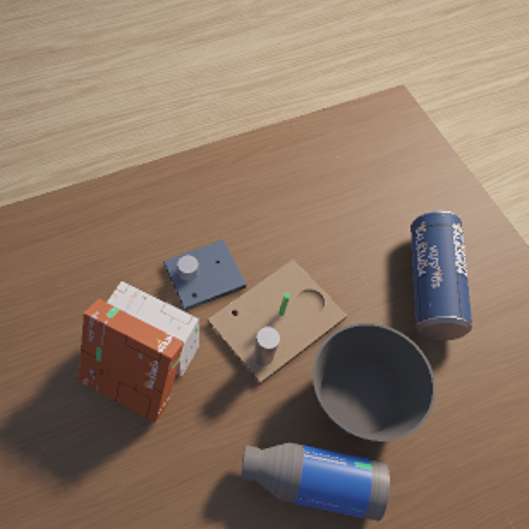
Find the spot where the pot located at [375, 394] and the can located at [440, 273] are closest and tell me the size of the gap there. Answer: 0.041 meters
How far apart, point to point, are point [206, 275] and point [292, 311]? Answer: 0.101 meters
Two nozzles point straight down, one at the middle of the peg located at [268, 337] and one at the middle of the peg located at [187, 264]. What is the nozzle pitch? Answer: 0.124 meters
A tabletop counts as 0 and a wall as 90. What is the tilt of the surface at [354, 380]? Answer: 0°
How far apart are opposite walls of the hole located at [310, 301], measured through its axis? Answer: 0.030 meters
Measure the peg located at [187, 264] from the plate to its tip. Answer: 0.018 meters
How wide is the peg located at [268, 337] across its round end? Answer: 0.021 meters
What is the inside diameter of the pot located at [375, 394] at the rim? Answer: 0.106 meters
